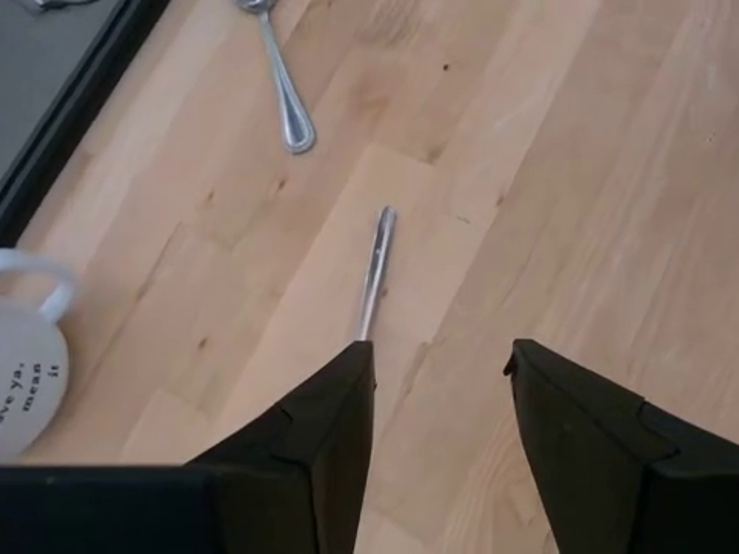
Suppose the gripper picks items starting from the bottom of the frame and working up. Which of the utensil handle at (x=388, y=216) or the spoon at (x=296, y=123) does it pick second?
the spoon
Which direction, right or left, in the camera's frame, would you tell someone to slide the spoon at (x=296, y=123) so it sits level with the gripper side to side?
right
